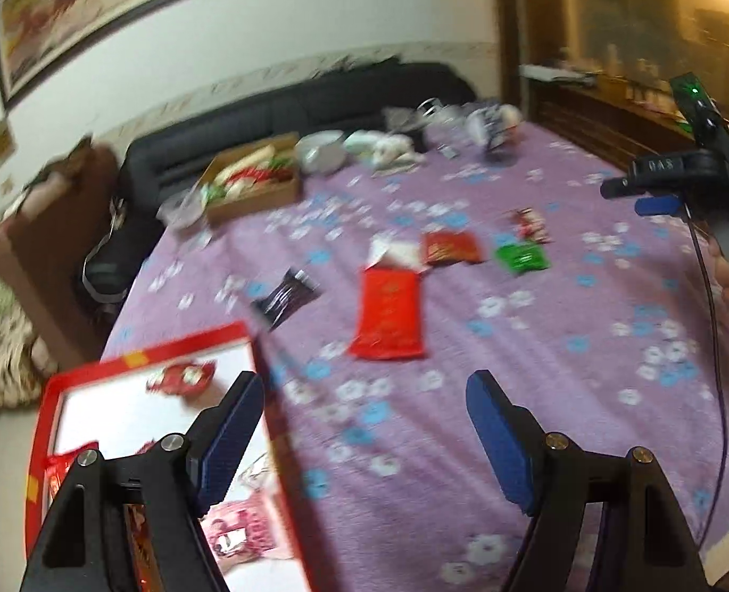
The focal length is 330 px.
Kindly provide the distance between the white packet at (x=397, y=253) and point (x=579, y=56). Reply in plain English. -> About 1638 millimetres.
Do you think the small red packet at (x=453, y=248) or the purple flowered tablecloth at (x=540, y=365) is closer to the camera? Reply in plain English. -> It looks like the purple flowered tablecloth is nearer.
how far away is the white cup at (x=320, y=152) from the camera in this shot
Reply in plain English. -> It's about 536 millimetres away.
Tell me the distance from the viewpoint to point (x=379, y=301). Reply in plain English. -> Roughly 299 millimetres from the viewpoint.
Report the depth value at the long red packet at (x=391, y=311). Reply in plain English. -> I'd say 290 millimetres.
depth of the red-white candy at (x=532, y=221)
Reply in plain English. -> Estimated at 360 millimetres.
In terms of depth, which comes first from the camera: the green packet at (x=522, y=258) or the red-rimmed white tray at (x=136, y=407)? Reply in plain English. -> The red-rimmed white tray is in front.
